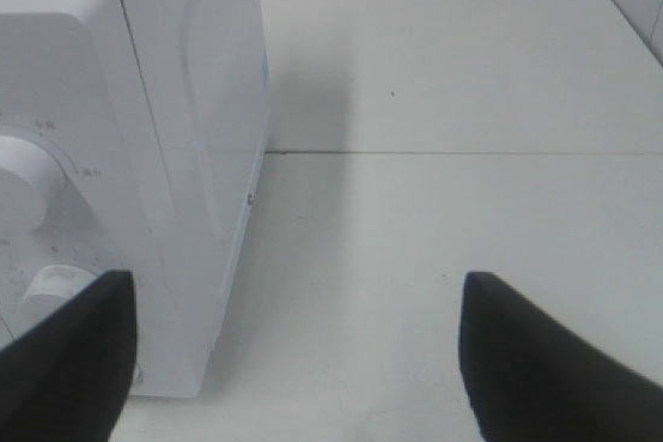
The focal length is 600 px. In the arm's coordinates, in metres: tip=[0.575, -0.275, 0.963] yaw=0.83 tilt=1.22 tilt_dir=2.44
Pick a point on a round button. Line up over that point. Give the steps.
Round button: at (7, 182)
Going straight down, the gripper lands: below the image
Gap right in the image ≈ -0.113 m
Gap up in the image ≈ 0.096 m
Image right, in the arm's axes = (cos(yaw), sin(yaw)) = (cos(0.83), sin(0.83)) = (0.675, 0.738)
Image up, in the arm's axes = (-sin(yaw), cos(yaw)) = (-0.738, 0.675)
Move = gap right · image right + gap up · image up = -0.113 · (0.675, 0.738) + 0.096 · (-0.738, 0.675) = (-0.147, -0.019) m
Target = tip + move = (0.575, -0.275) + (-0.147, -0.019) = (0.428, -0.294) m
Length of the move = √((-0.147)² + (-0.019)²) = 0.148 m
Lined up to begin with (within 0.02 m)? 0.148 ≥ 0.02, so no
